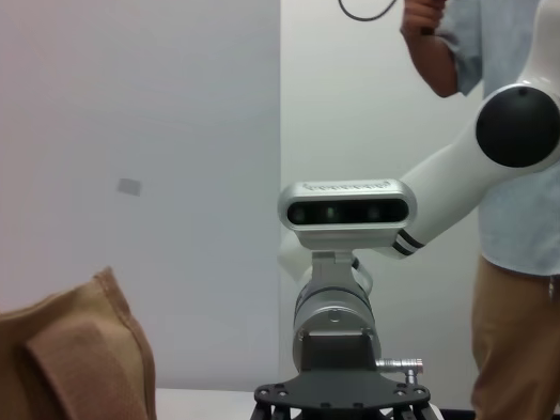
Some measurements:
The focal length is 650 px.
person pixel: [544, 207]
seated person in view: N
